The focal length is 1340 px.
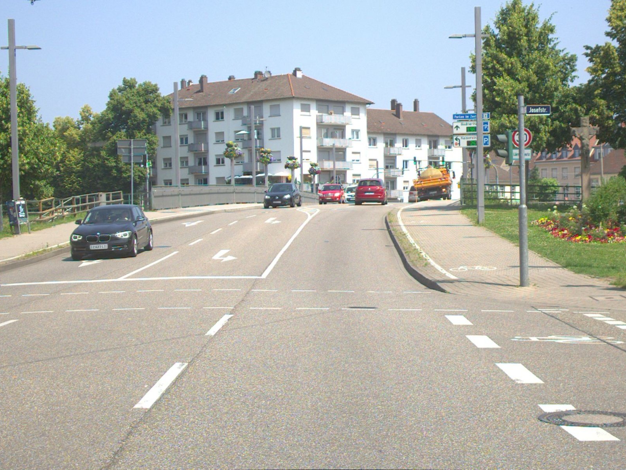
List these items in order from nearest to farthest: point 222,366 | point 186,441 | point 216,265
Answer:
point 186,441 < point 222,366 < point 216,265

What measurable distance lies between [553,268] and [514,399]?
1745cm

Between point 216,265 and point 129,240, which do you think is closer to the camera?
point 216,265

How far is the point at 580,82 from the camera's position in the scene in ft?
195

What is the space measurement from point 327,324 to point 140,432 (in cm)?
872

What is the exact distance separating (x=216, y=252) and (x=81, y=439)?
28.3 m

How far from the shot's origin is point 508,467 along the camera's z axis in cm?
816

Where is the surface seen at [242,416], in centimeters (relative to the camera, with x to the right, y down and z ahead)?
(-53, 136, 1017)

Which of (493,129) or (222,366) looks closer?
(222,366)

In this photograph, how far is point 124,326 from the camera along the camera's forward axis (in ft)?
58.9

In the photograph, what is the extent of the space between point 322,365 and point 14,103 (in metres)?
43.5

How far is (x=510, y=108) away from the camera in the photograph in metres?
57.8

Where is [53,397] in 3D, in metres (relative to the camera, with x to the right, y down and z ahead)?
(-2.18, 1.35, 11.32)

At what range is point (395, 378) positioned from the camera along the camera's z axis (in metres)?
12.5

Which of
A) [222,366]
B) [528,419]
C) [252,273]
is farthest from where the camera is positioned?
[252,273]

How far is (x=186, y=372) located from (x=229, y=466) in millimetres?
4814

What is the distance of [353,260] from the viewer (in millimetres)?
34132

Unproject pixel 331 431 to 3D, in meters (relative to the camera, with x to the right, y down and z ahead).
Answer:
(0.13, 1.37, 9.45)

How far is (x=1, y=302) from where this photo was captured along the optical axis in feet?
71.0

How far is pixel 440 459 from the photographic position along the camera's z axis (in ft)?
27.8

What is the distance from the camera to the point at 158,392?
11.6 metres

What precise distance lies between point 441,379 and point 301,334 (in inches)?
187

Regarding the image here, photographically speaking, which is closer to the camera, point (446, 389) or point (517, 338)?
point (446, 389)
